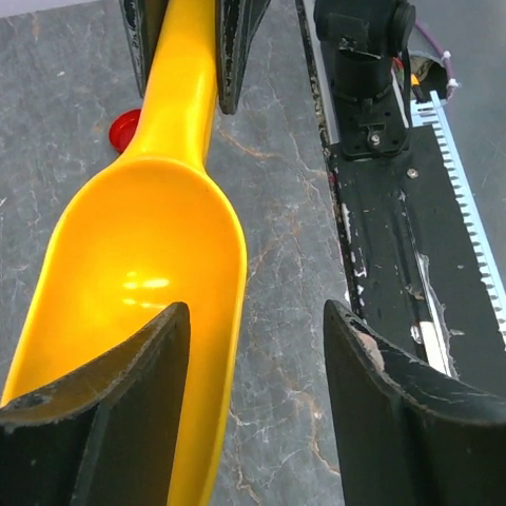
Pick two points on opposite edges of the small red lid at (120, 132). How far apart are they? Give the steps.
True size ≈ 5.1 cm
Edge pixels: (114, 146), (132, 109)
Apparent size = √((132 − 114)² + (146 − 109)²) = 41 px
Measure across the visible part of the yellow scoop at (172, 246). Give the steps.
True size ≈ 5.7 cm
Edge pixels: (62, 216), (246, 267)
Apparent size = √((246 − 62)² + (267 − 216)²) = 191 px
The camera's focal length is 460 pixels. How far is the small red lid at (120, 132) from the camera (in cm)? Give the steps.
Distance = focal length × true size / apparent size = 460 × 5.1 / 41 = 57.2 cm
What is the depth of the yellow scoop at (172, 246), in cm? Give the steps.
Distance = focal length × true size / apparent size = 460 × 5.7 / 191 = 13.7 cm
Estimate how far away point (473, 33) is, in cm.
55.0
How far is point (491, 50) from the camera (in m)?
0.534
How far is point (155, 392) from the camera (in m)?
0.103
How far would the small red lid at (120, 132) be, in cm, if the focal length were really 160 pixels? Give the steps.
Distance = focal length × true size / apparent size = 160 × 5.1 / 41 = 19.9 cm
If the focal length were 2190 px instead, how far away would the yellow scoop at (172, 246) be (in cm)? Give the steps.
Distance = focal length × true size / apparent size = 2190 × 5.7 / 191 = 65.4 cm
